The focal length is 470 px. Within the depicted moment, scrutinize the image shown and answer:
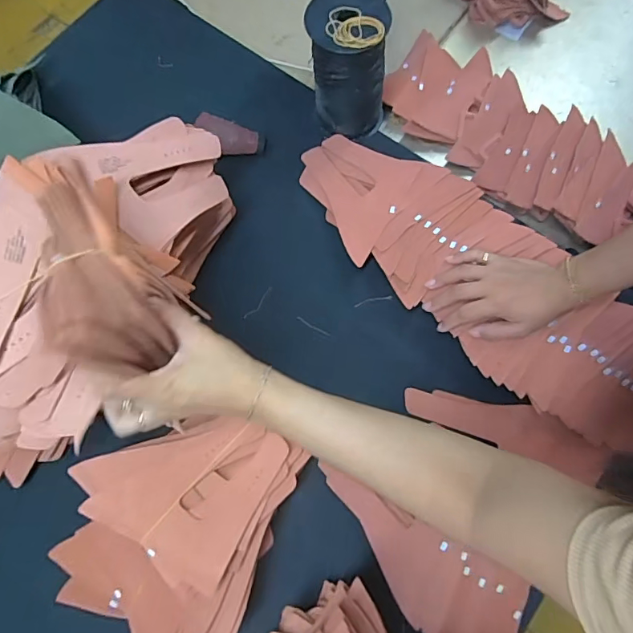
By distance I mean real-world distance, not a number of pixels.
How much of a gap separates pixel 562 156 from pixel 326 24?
1.151 ft

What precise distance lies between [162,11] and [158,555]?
732mm

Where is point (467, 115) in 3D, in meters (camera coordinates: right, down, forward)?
(0.221, -0.294, 0.641)

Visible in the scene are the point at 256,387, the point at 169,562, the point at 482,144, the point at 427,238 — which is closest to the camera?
the point at 256,387

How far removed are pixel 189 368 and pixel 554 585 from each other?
27.8 cm

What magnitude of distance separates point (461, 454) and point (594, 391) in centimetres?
25.3

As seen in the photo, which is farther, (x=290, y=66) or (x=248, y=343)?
(x=290, y=66)

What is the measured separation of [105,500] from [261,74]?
22.76 inches

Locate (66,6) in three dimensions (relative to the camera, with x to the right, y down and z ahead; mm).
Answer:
(-868, -1093, 1632)

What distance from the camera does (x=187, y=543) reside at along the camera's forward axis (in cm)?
48.0

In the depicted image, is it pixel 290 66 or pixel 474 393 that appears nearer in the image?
pixel 474 393

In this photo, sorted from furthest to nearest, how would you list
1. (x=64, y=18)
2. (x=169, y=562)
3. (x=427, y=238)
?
(x=64, y=18) > (x=427, y=238) > (x=169, y=562)

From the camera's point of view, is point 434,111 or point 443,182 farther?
point 434,111

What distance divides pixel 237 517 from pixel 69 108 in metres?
0.616

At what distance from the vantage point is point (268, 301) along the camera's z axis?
0.611 meters

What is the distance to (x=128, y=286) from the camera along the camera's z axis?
354 mm

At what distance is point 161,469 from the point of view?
1.683 ft

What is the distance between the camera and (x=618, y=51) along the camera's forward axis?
0.682 m

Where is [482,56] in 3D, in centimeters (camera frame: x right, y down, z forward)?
(25.3, -39.5, 66.1)

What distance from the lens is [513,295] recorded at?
49.1 centimetres

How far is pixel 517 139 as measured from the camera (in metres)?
0.625

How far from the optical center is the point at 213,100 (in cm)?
66.3

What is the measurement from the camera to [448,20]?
0.718 meters
